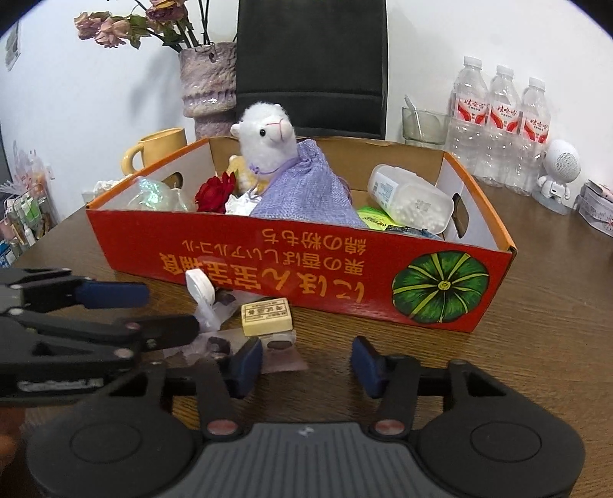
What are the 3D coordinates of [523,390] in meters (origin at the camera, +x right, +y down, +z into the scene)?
(0.141, 0.074, 0.135)

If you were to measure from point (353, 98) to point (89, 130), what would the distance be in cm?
98.8

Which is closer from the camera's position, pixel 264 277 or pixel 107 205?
pixel 264 277

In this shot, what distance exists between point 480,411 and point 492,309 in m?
0.174

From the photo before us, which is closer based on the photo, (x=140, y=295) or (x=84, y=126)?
(x=140, y=295)

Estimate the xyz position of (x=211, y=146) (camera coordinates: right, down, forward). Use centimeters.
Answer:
(-14.0, -18.8, 36.7)

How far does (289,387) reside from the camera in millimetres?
152

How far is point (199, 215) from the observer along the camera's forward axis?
164mm

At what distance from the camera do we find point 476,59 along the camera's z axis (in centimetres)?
30.6

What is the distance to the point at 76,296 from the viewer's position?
14.8 cm

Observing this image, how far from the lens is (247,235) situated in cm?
16.5

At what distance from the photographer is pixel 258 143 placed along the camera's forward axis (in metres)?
0.235

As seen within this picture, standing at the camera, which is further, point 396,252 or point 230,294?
point 230,294

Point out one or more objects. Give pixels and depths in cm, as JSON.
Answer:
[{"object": "dark grained wooden table", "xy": [536, 344], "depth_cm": 16.1}, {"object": "fluffy white plush alpaca", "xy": [268, 141], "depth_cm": 23.2}, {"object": "glossy red printed cardboard box", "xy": [306, 264], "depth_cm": 17.0}, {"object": "coarse-woven lilac cloth pouch", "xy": [302, 191], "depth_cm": 21.5}]

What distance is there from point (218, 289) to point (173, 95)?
66.0 centimetres

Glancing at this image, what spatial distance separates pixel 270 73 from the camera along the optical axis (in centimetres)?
38.2

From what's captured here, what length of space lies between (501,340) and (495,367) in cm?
2.7

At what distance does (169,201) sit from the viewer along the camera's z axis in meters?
0.236
